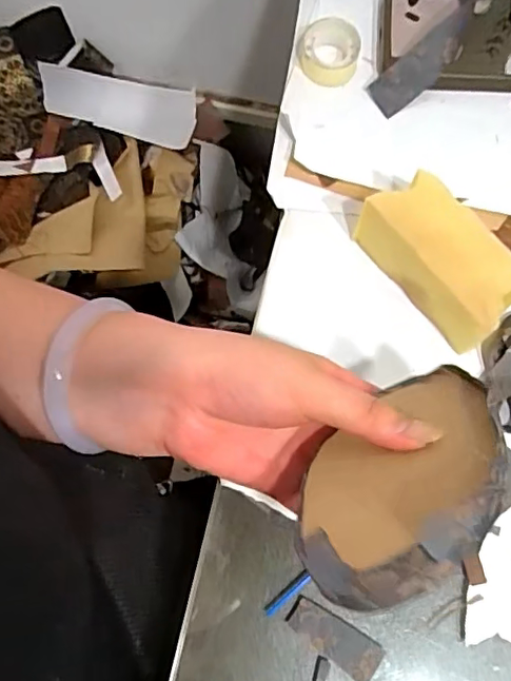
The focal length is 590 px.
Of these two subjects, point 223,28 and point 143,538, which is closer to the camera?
point 143,538

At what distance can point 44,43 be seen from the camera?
0.81m

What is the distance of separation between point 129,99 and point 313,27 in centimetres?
44.5

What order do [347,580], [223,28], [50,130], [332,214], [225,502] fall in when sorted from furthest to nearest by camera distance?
[50,130]
[223,28]
[332,214]
[225,502]
[347,580]

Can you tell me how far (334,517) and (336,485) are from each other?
1.7cm

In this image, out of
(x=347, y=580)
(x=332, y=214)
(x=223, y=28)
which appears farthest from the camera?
(x=223, y=28)

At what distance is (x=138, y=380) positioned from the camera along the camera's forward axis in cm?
29.7

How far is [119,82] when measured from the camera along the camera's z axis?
2.717 ft

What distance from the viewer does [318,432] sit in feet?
1.02

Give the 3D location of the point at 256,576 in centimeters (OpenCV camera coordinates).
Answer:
(0.1, 14.6, 34.7)

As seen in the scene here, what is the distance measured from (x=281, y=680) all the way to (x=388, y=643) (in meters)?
0.07

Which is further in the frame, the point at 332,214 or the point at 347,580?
the point at 332,214

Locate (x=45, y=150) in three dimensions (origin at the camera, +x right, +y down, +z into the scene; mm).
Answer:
(-273, -244, 835)

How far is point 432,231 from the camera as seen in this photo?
35.1cm

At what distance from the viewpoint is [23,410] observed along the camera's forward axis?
0.32 m

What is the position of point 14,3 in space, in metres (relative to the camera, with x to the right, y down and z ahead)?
(-0.280, -0.388, 0.769)

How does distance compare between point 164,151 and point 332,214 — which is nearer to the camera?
point 332,214

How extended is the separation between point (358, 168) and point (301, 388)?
20.7 centimetres

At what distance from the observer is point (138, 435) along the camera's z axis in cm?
30.0

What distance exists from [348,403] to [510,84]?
0.973 ft

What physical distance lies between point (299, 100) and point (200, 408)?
25.6 cm

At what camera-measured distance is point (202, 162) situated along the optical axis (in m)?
0.81

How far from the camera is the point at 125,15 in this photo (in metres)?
0.77
